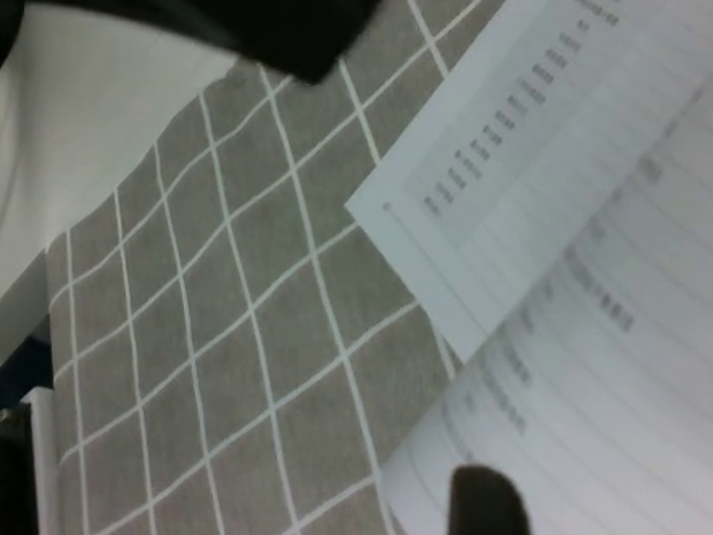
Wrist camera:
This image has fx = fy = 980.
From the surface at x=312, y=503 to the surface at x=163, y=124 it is 9.1 inches.
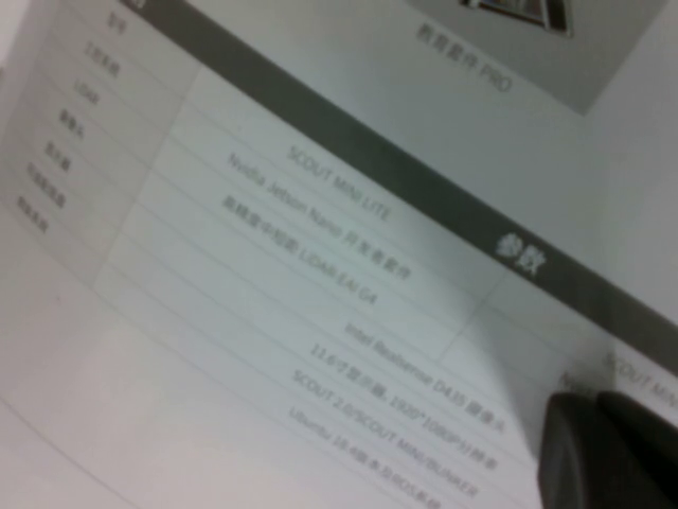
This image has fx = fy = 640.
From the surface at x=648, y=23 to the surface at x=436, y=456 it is 3.4 inches.
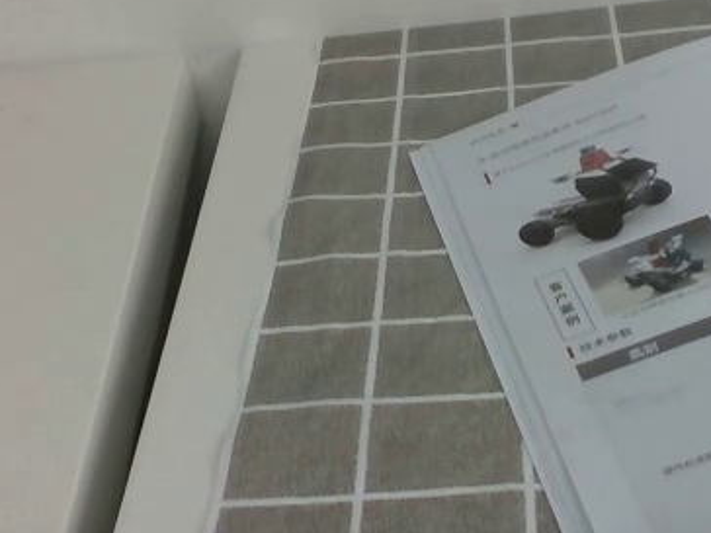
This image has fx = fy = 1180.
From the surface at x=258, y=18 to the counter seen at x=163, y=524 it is 12.3 inches.
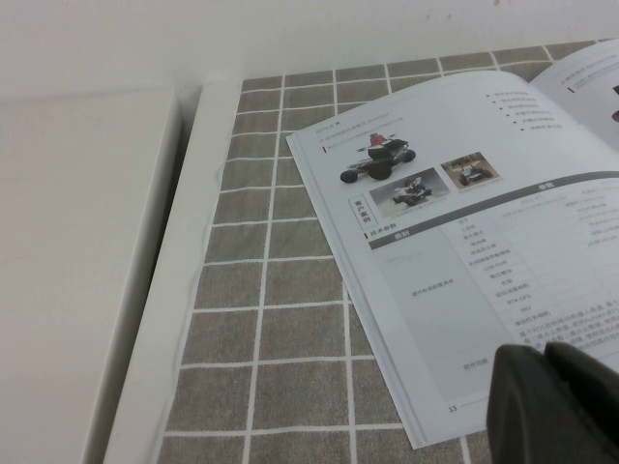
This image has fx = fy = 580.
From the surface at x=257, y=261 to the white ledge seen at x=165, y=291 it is 2.4 inches.
